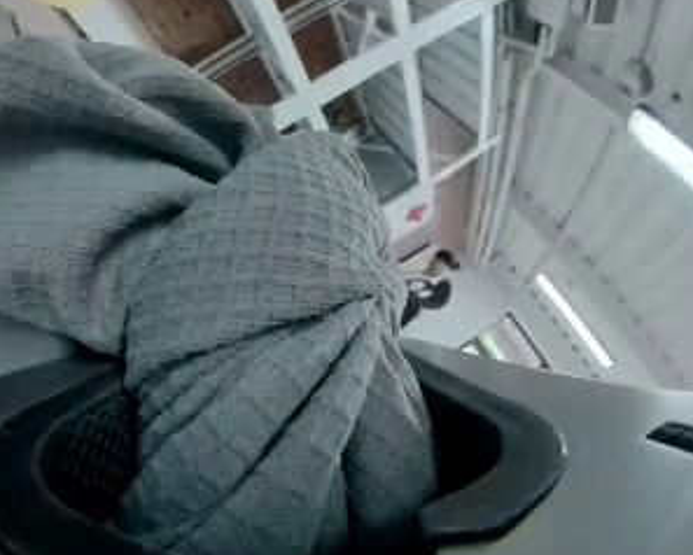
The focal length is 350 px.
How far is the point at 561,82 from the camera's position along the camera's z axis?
2030 millimetres

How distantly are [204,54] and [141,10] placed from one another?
1.203 feet

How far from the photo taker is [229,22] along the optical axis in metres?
1.245

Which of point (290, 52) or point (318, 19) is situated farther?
point (318, 19)

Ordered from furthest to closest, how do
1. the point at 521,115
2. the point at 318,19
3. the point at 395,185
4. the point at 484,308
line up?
the point at 484,308 → the point at 521,115 → the point at 395,185 → the point at 318,19

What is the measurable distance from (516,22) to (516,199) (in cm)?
229.6

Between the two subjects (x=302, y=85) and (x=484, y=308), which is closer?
(x=302, y=85)

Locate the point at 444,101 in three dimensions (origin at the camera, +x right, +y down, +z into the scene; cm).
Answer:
(64.5, -103.9, 201.8)

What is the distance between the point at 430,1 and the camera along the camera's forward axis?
1.412 m

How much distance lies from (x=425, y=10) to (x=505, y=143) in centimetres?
168.9

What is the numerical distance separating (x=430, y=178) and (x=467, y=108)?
44.6 centimetres

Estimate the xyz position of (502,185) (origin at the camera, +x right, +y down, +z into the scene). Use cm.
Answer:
(154.2, -82.1, 336.7)

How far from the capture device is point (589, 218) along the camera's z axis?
10.151ft

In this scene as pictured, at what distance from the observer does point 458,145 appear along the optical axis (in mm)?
3015

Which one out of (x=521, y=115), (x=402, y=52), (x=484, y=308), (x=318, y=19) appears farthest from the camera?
(x=484, y=308)

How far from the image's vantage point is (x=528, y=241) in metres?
4.376

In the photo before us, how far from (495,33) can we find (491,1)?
3.757ft

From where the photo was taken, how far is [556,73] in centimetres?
202.0

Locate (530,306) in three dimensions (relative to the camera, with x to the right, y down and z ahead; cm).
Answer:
(281.1, 53.5, 552.9)

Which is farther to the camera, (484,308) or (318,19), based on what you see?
(484,308)

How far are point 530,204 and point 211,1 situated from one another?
379.5 centimetres

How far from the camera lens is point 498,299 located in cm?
568.7

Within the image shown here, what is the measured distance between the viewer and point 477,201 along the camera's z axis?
415.4 centimetres
